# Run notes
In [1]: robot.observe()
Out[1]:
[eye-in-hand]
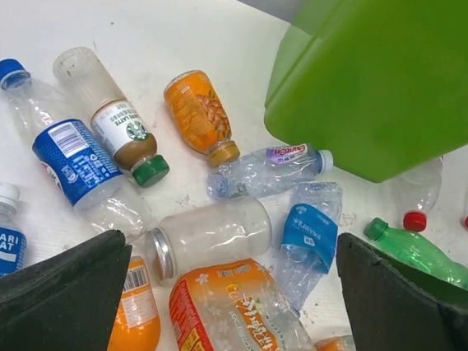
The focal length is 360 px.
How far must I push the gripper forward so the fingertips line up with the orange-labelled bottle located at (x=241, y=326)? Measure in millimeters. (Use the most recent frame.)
approx. 29 millimeters
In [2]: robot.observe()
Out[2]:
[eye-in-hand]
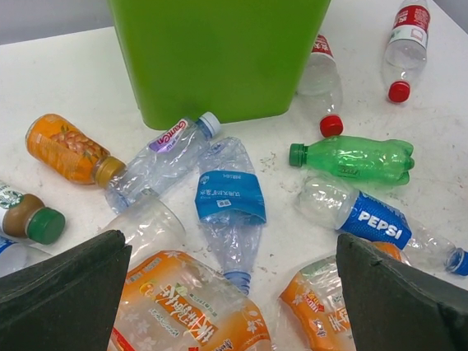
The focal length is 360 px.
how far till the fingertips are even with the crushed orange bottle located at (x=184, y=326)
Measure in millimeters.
approx. 21 millimeters
